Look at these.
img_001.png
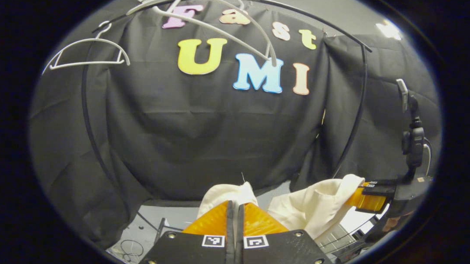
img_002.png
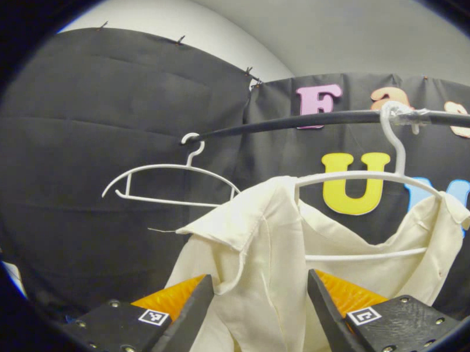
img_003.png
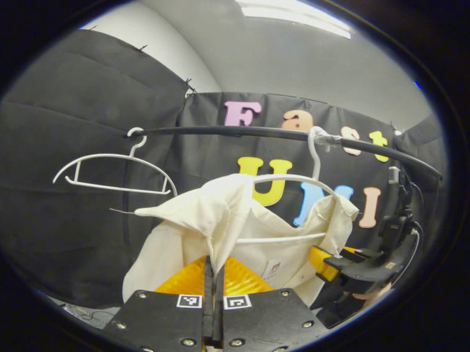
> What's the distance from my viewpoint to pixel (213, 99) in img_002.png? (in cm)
About 104.6 centimetres
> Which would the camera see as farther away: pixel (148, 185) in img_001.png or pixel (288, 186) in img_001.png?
Pixel (288, 186) in img_001.png
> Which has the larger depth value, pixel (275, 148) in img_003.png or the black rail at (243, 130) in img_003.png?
Pixel (275, 148) in img_003.png
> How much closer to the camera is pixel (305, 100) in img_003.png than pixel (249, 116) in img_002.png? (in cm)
24.5 centimetres
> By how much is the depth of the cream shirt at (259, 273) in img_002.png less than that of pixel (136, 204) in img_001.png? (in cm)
63.3 centimetres
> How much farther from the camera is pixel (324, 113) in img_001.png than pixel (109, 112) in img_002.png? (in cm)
37.1 centimetres
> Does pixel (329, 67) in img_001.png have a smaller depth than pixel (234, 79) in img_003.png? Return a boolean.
True
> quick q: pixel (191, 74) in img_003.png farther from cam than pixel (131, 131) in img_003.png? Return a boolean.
True
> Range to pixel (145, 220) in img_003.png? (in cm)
About 86.2 centimetres
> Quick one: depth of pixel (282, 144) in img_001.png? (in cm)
About 107.5 centimetres
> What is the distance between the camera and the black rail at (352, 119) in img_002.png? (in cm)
About 18.8 centimetres
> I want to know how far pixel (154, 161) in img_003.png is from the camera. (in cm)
About 92.6 centimetres
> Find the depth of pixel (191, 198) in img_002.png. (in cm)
About 93.6 centimetres
